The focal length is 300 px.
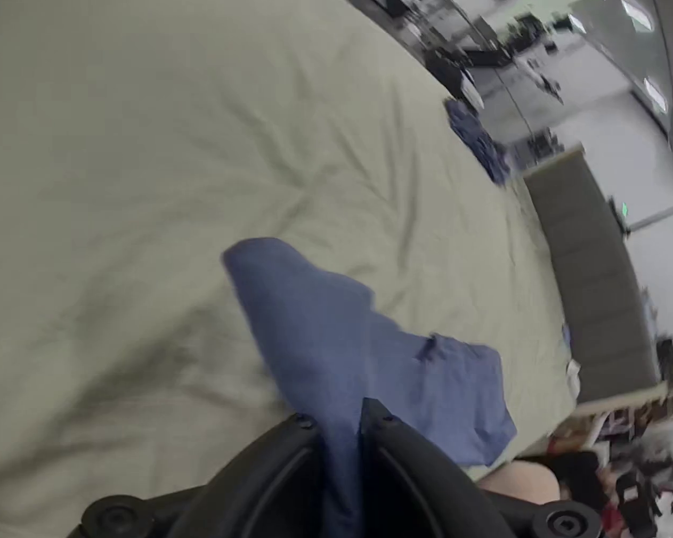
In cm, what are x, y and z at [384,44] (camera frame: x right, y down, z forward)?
(11.3, -54.3, 59.5)

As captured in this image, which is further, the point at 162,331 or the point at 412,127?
the point at 412,127

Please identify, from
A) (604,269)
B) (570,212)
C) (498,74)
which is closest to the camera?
(604,269)

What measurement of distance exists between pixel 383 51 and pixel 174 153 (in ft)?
1.899

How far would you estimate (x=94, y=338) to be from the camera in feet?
0.445

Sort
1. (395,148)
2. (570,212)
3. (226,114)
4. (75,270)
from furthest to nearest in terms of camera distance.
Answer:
(570,212) → (395,148) → (226,114) → (75,270)

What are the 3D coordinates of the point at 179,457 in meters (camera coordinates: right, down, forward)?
(-0.096, 0.113, 0.144)

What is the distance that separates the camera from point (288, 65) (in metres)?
0.329

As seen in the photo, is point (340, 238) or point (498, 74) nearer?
point (340, 238)

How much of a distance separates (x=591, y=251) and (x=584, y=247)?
3.7cm

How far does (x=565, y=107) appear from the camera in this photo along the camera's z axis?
2.090 meters

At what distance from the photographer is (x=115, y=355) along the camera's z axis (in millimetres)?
141

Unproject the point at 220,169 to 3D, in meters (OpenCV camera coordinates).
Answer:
(-0.095, -0.082, 0.229)

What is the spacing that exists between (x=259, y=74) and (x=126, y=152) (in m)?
0.186

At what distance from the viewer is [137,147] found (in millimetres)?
186

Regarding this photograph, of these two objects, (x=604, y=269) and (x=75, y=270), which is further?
(x=604, y=269)

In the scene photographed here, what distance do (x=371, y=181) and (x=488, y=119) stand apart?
139.56 inches

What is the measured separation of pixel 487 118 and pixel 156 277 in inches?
150.59

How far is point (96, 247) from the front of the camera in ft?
0.497

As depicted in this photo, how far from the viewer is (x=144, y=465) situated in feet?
0.423

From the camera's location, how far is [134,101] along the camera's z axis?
192 mm

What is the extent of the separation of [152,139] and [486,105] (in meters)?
3.957

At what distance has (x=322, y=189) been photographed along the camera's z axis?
0.293 metres
